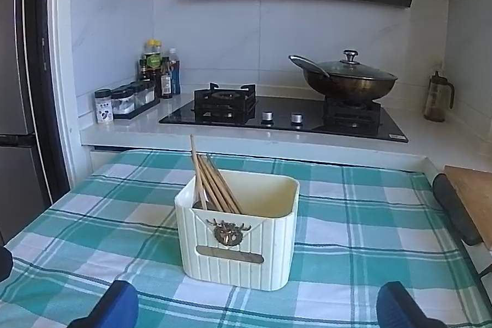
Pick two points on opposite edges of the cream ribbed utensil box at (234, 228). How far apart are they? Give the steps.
Physical size ≈ 15.7 cm
Opposite edges: (177, 223), (294, 235)
Apparent size = √((294 - 177)² + (235 - 223)²) = 118 px
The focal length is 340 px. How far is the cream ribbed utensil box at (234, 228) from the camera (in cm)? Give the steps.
Distance from the camera = focal length · physical size / apparent size = 340 · 15.7 / 118 = 45.2 cm
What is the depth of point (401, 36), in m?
1.178
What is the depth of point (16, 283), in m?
0.434
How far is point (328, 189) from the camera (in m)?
0.754
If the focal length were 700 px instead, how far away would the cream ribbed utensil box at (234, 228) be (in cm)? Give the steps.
Distance from the camera = focal length · physical size / apparent size = 700 · 15.7 / 118 = 93.1 cm
